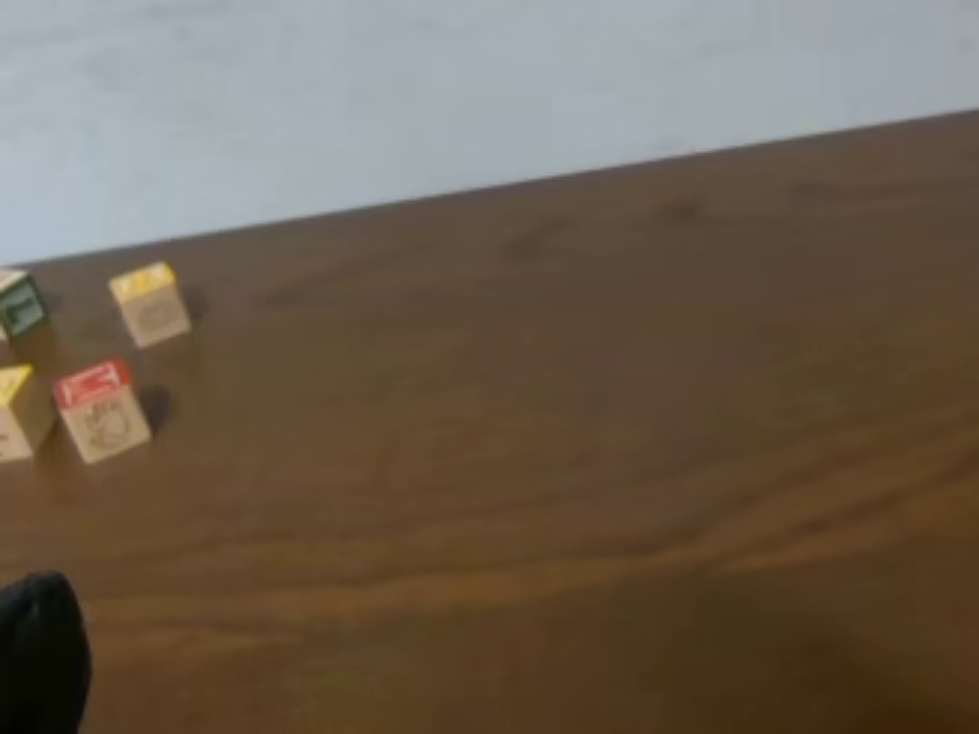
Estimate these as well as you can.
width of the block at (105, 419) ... 3.1 centimetres.
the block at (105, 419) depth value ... 41.5 centimetres.
